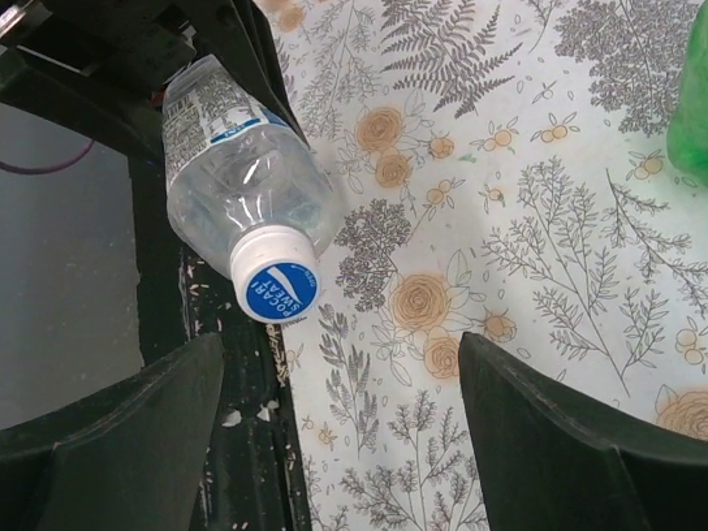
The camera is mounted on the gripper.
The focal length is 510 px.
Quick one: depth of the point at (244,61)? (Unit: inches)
9.1 in.
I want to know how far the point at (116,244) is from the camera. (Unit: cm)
50.1 cm.
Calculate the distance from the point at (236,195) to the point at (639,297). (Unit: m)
0.233 m.
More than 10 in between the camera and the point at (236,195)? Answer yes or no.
No.
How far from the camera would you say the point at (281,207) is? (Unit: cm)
18.9 cm.
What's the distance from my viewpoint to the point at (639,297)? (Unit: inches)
11.4 in.
